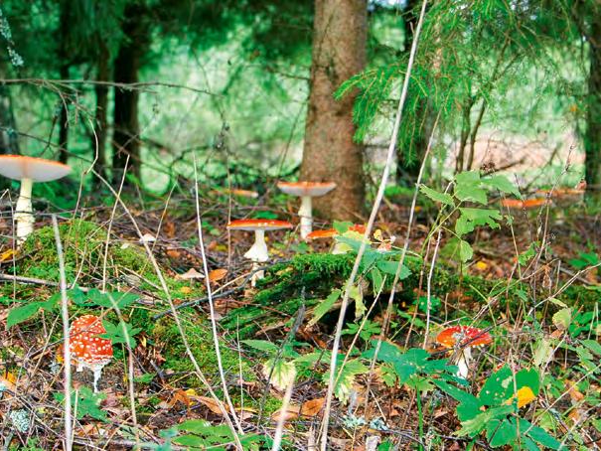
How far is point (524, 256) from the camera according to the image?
2762 mm

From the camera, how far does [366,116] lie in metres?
4.37

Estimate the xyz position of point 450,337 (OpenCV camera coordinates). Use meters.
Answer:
(0.66, 0.49, 2.78)

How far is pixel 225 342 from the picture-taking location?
3.11m

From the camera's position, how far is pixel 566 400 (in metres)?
3.25

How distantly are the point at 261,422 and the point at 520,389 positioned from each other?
994 mm

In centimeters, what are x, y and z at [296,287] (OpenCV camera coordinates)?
(-2, 35, 351)

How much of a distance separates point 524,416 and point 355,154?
2.95 m

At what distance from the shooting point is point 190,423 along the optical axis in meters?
1.99

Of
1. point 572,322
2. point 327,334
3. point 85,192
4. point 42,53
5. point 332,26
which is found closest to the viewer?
point 572,322

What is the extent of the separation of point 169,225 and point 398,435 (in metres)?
2.99

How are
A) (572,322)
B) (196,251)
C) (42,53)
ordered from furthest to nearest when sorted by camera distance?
(42,53), (196,251), (572,322)

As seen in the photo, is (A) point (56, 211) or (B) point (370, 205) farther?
(B) point (370, 205)

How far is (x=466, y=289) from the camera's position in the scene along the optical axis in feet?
12.6

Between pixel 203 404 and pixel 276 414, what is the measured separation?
1.19 ft

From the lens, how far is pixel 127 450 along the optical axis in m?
2.30

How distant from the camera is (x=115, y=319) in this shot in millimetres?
3060

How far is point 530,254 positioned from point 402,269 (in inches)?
33.6

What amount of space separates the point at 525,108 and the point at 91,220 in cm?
414

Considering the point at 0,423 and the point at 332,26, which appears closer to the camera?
the point at 0,423

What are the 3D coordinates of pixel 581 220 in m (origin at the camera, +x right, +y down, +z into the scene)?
(2.71, -0.05, 6.14)

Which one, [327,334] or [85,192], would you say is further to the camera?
[85,192]

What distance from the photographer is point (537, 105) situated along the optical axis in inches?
186
